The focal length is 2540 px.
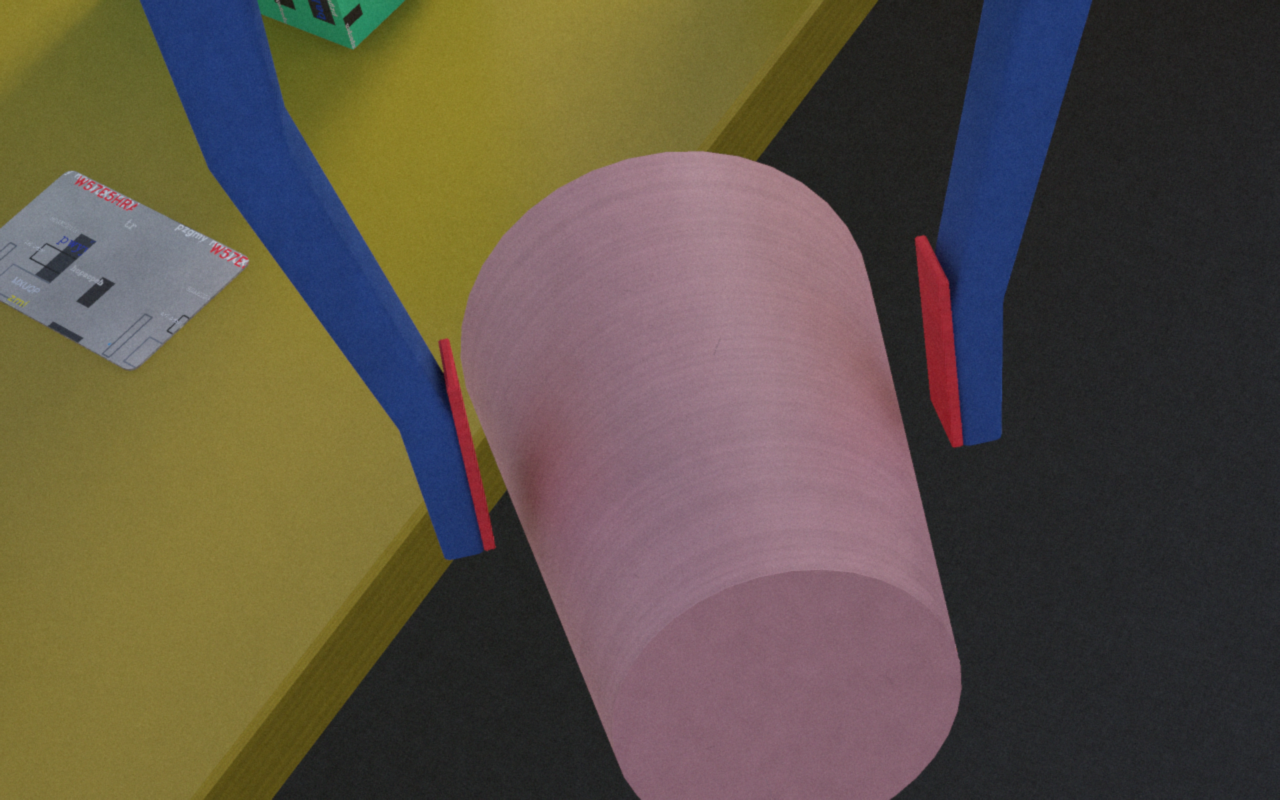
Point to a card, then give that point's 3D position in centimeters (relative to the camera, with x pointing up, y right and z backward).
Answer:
(109, 269), at (4.1, -16.7, -79.9)

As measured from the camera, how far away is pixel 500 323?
0.41m

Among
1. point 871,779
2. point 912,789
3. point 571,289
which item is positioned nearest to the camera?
point 871,779

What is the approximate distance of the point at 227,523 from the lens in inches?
28.41

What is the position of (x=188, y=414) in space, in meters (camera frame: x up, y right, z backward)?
(-0.004, -0.134, -0.753)

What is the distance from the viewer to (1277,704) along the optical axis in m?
1.41

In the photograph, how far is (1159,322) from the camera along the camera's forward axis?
160.5cm

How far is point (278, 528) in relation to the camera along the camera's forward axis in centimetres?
71.7

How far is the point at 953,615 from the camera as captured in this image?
1482 millimetres

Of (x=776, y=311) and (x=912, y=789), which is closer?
(x=776, y=311)

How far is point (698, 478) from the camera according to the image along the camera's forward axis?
36.2 centimetres

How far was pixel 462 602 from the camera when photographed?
5.083ft

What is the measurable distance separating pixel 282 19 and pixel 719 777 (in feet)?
1.80

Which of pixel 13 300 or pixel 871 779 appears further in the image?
pixel 13 300

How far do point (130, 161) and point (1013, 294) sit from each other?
905 millimetres

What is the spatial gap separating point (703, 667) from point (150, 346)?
452mm

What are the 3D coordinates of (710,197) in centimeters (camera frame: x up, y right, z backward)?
(3.3, 1.1, -41.1)

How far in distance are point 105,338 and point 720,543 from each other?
0.46 metres
